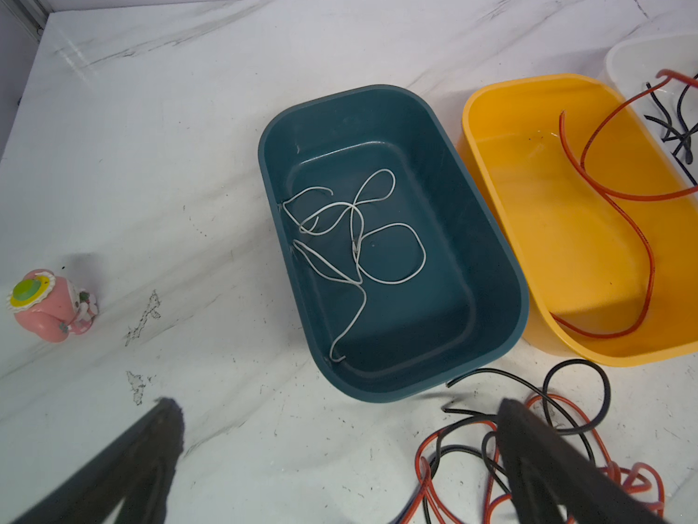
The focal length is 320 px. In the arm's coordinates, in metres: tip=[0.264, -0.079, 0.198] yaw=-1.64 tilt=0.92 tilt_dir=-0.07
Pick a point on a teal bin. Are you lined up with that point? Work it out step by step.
Teal bin: at (439, 324)
Spot straight below the gripper: (340, 411)
Error right in the picture ≈ 0.089 m
Error up in the picture ≈ 0.063 m
Picture right, in the arm's axes = (cos(yaw), sin(yaw)) = (cos(-1.64), sin(-1.64)) = (-0.069, -0.998)
Picture up, in the arm's axes = (-sin(yaw), cos(yaw)) = (0.998, -0.069)
Move = error right * picture right + error up * picture up = 0.089 * (-0.069, -0.998) + 0.063 * (0.998, -0.069) = (0.057, -0.093) m
New position = tip + move = (0.264, -0.079) + (0.057, -0.093) = (0.321, -0.172) m
Distance to move = sqrt(0.057^2 + (-0.093)^2) = 0.109 m
Lined up (within 0.02 m)? 0.109 >= 0.02, so no
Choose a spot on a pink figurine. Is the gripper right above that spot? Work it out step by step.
Pink figurine: at (57, 310)
Spot straight below the gripper: (340, 411)
Error right in the picture ≈ -0.215 m
Error up in the picture ≈ 0.067 m
Picture right, in the arm's axes = (cos(yaw), sin(yaw)) = (cos(-1.64), sin(-1.64)) = (-0.069, -0.998)
Picture up, in the arm's axes = (-sin(yaw), cos(yaw)) = (0.998, -0.069)
Move = error right * picture right + error up * picture up = -0.215 * (-0.069, -0.998) + 0.067 * (0.998, -0.069) = (0.082, 0.210) m
New position = tip + move = (0.264, -0.079) + (0.082, 0.210) = (0.346, 0.131) m
Distance to move = sqrt(0.082^2 + 0.210^2) = 0.225 m
Lined up (within 0.02 m)? 0.225 >= 0.02, so no
